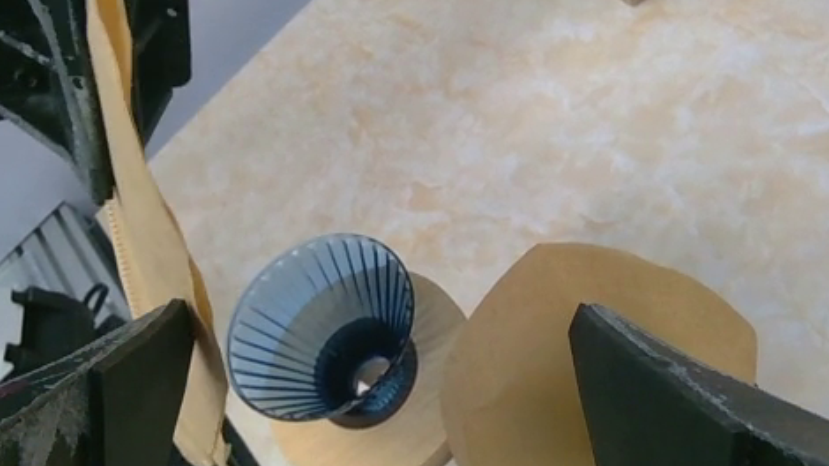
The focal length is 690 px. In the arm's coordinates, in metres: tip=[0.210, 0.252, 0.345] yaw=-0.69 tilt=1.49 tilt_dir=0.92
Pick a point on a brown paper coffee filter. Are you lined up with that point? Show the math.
Brown paper coffee filter: pixel (510, 392)
Where the gripper would land if lowered vertically: (515, 461)
Gap right in the image ≈ -0.001 m
Gap up in the image ≈ 0.026 m
Image right, in the arm's axes = (cos(yaw), sin(yaw)) = (cos(-0.69), sin(-0.69)) = (0.771, -0.637)
Image up, in the arm's axes = (-sin(yaw), cos(yaw)) = (0.637, 0.771)
Move = gap right · image right + gap up · image up = -0.001 · (0.771, -0.637) + 0.026 · (0.637, 0.771) = (0.016, 0.021) m
Goal = tip + move = (0.210, 0.252) + (0.016, 0.021) = (0.226, 0.273) m
Length of the move = √(0.016² + 0.021²) = 0.026 m
Lined up (within 0.02 m)? 0.026 ≥ 0.02, so no
